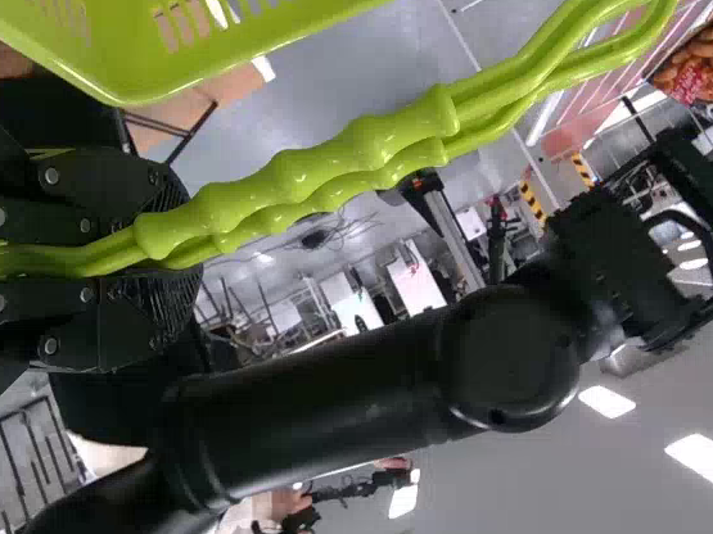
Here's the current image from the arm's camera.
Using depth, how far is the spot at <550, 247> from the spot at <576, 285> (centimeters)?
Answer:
approximately 2.9 cm
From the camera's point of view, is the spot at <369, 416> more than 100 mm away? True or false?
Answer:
true
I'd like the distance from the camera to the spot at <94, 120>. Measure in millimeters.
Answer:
approximately 1206 mm
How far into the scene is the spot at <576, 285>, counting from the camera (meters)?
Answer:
approximately 0.264 m
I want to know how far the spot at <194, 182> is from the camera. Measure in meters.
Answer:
approximately 2.480 m
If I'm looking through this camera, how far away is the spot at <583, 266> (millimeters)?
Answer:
approximately 267 mm
